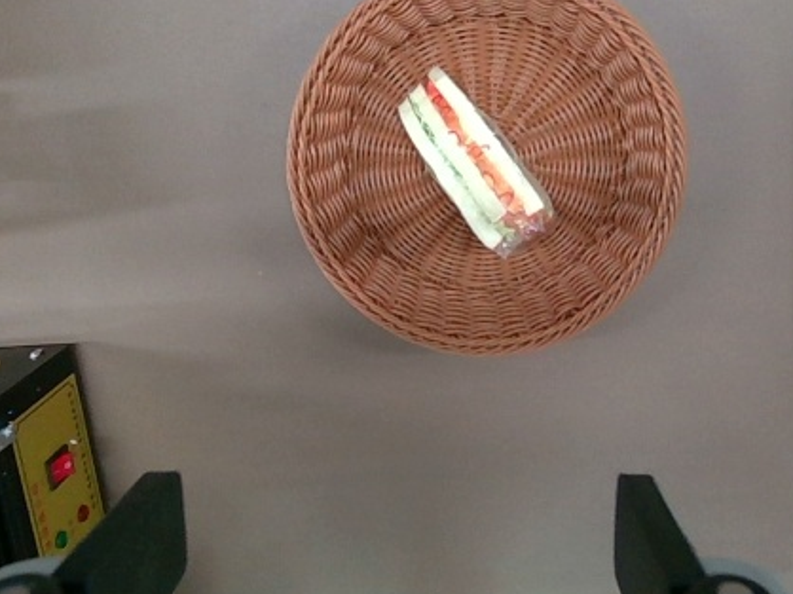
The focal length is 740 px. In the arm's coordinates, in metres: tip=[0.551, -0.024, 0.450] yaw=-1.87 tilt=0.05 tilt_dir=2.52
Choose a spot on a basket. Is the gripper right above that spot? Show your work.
Basket: at (545, 54)
Where the gripper would land: (450, 199)
Gap right in the image ≈ 0.074 m
Gap up in the image ≈ 0.111 m
Image right, in the arm's axes = (cos(yaw), sin(yaw)) = (cos(-1.87), sin(-1.87)) = (-0.295, -0.956)
Image up, in the arm's axes = (-sin(yaw), cos(yaw)) = (0.956, -0.295)
Move = gap right * image right + gap up * image up = 0.074 * (-0.295, -0.956) + 0.111 * (0.956, -0.295) = (0.084, -0.103) m
Target = tip + move = (0.551, -0.024) + (0.084, -0.103) = (0.635, -0.127) m
Length of the move = sqrt(0.084^2 + (-0.103)^2) = 0.133 m
Lined up (within 0.02 m)? 0.133 >= 0.02, so no
